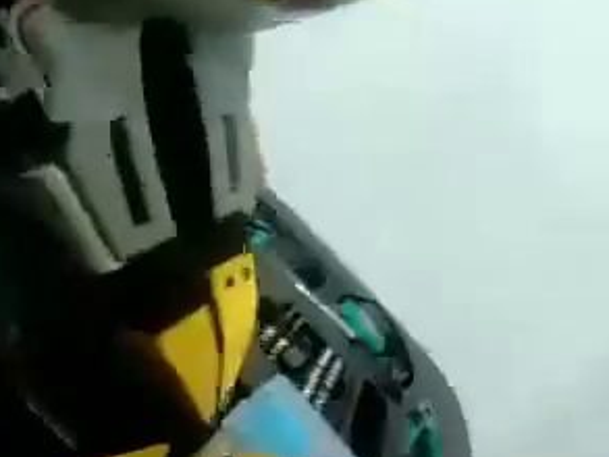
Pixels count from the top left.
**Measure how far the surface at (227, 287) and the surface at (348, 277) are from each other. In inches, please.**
Looks like 18.7 inches.

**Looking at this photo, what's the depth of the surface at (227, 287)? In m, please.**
It's about 0.129 metres away.

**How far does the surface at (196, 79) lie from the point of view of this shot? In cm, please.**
That's 11.6 centimetres.

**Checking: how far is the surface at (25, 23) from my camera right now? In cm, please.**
The camera is 6.9 centimetres from the surface at (25, 23).

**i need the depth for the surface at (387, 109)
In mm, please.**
Maybe 648 millimetres.

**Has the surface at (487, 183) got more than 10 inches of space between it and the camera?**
yes

